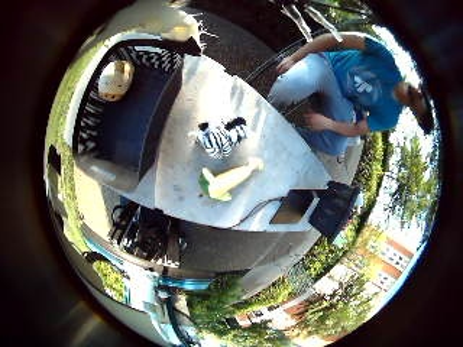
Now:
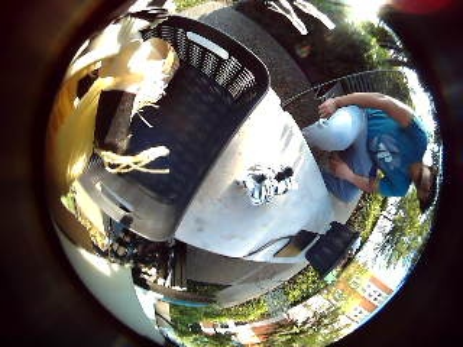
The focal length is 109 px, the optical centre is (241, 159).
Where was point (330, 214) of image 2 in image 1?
[322, 172]
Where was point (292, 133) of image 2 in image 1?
[244, 92]
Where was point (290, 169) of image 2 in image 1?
[240, 118]
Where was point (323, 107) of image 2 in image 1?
[281, 66]
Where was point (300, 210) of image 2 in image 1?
[280, 167]
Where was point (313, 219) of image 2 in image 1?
[301, 177]
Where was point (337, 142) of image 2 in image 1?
[296, 89]
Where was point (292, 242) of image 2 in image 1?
[285, 204]
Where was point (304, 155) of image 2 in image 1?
[264, 109]
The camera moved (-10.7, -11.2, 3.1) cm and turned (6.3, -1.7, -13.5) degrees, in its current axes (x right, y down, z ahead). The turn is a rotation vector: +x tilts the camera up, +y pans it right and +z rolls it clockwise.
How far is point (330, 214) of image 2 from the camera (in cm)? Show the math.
In image 1: (322, 172)
Lens distortion: too large to triangulate
Depth ≈ 65.8 cm
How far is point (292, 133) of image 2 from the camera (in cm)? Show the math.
In image 1: (244, 92)
Lens distortion: too large to triangulate
Depth ≈ 35.5 cm
